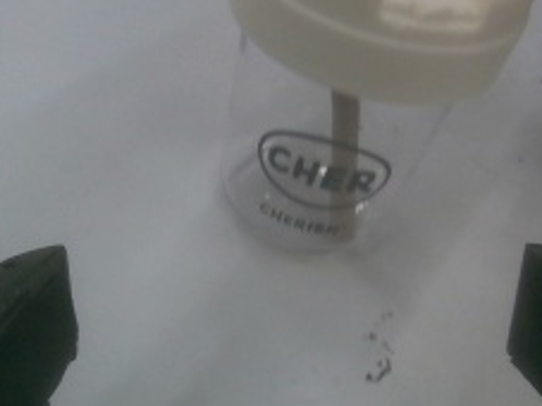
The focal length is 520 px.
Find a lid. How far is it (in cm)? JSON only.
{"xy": [395, 25], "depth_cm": 11.8}
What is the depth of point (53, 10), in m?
0.280
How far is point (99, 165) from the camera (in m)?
0.218
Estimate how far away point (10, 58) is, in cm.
25.0
